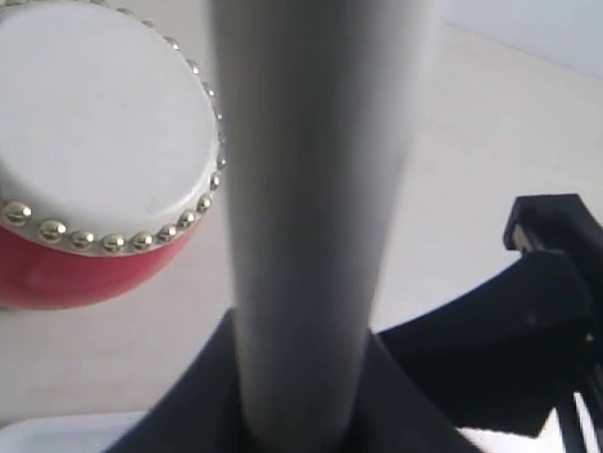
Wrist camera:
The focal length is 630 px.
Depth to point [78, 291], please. About 0.274 m.
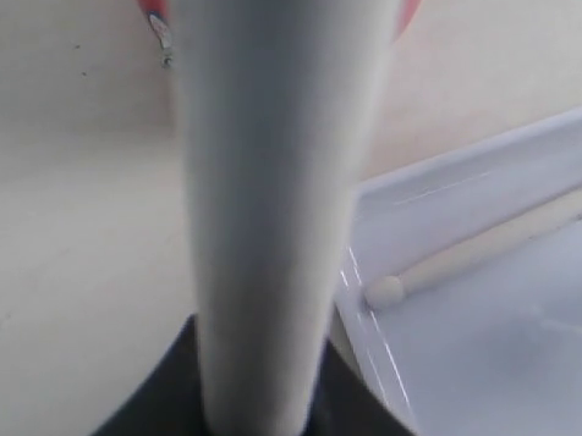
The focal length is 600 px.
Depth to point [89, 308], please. About 0.301 m.
